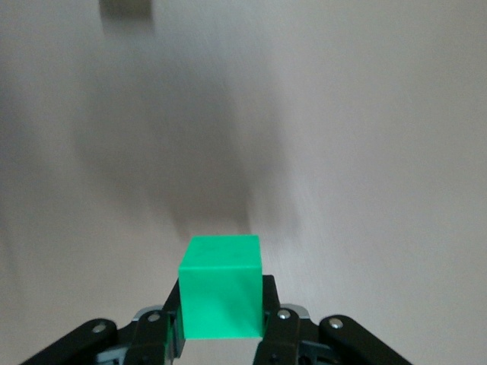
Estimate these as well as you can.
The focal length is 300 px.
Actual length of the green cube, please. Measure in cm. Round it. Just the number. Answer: 5
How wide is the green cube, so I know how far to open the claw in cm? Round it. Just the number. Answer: 3
